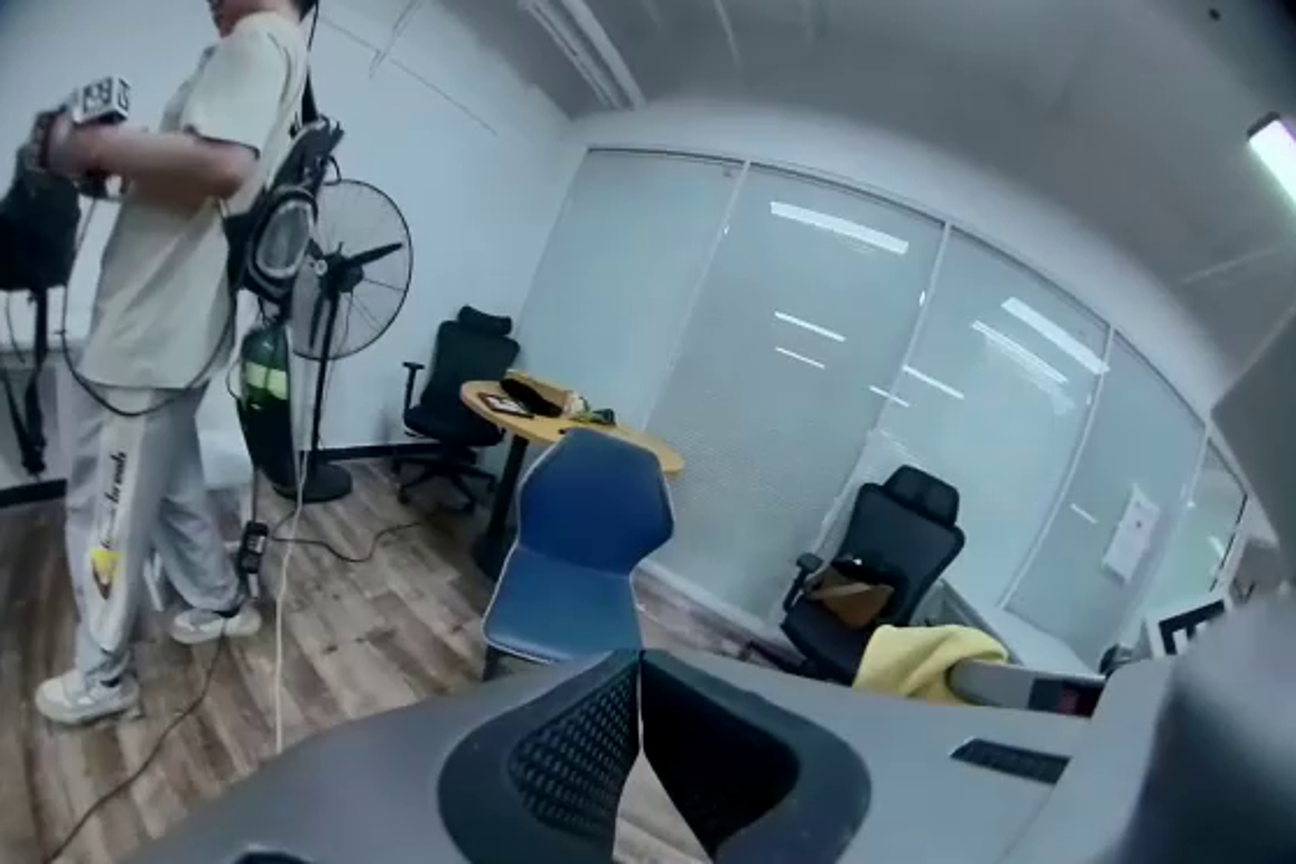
farther target (the yellow cloth located at <904, 663>, the backrest located at <595, 502>): backrest
the backrest located at <595, 502> width, estimated (millimetres): 430
point-to-point distance the backrest located at <595, 502>–the yellow cloth located at <904, 663> (millimetres): 849
